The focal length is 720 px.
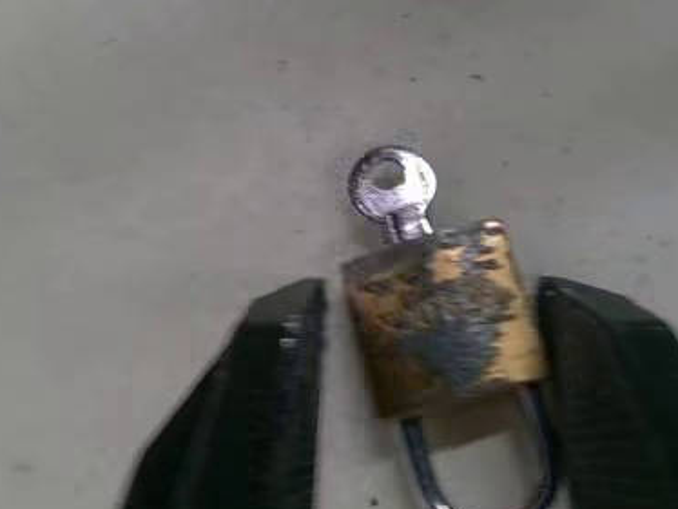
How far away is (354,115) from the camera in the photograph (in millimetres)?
109

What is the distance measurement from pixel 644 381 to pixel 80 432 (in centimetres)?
7.5

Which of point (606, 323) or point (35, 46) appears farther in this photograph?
point (35, 46)

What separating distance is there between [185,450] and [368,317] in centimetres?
3.1

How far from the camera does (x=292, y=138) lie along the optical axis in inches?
4.33

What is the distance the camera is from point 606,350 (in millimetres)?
84

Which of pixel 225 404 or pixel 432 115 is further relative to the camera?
pixel 432 115

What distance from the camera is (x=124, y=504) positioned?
0.231ft

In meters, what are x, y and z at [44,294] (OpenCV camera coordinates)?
(-0.044, 0.006, 0.109)

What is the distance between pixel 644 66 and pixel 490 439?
0.195 ft

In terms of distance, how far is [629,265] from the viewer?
0.317ft

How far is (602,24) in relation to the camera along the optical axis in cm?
10.7

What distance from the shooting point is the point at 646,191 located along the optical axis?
100 millimetres

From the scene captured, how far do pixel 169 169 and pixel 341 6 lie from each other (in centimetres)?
3.7

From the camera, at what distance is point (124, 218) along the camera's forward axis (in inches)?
4.37

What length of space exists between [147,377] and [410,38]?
0.211 feet

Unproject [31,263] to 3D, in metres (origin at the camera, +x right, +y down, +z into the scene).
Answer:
(-0.047, 0.001, 0.111)

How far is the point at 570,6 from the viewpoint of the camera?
0.356 feet

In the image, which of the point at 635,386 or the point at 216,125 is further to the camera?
the point at 216,125

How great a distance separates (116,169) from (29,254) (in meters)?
0.02

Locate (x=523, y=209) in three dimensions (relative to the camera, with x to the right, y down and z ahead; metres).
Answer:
(0.026, -0.006, 0.101)
